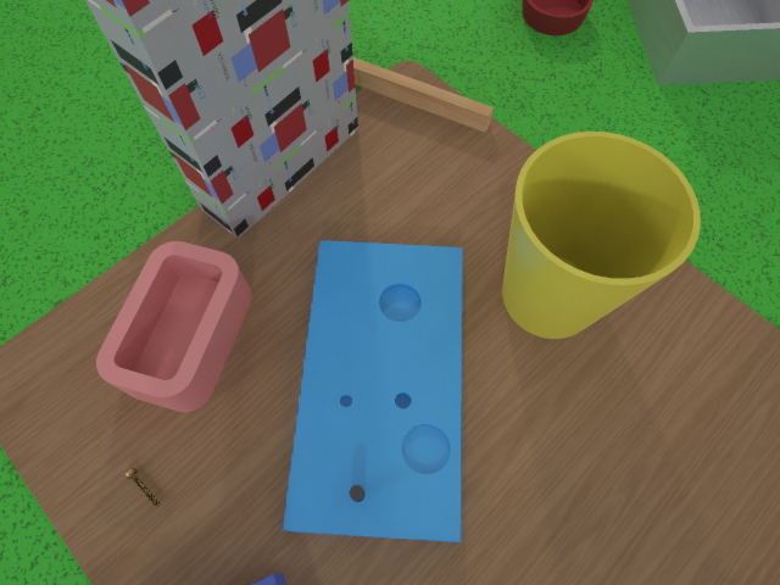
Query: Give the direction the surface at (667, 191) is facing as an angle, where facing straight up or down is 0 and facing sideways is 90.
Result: 83 degrees
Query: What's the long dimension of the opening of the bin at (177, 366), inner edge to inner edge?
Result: 6.8 centimeters
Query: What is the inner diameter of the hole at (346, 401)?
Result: 0.7 centimeters
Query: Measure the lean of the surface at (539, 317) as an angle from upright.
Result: 7 degrees
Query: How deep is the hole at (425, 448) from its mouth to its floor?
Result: 0.3 centimeters
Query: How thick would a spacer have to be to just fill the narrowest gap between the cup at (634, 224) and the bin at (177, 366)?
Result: 14.7 centimeters
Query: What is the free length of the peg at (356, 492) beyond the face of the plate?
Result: 1.2 centimeters
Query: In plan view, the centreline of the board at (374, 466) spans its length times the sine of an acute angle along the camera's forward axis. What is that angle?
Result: 87 degrees
